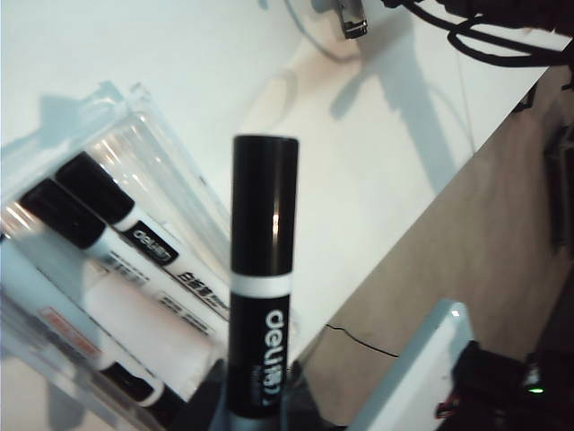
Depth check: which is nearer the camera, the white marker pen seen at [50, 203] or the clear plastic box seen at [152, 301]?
white marker pen

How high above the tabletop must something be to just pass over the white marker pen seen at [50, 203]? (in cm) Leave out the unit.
2.0

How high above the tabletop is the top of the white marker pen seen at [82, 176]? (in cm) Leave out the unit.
1.9

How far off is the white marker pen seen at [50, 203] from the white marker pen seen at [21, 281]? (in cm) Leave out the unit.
3.3

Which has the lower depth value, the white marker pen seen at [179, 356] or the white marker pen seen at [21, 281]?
white marker pen seen at [21, 281]

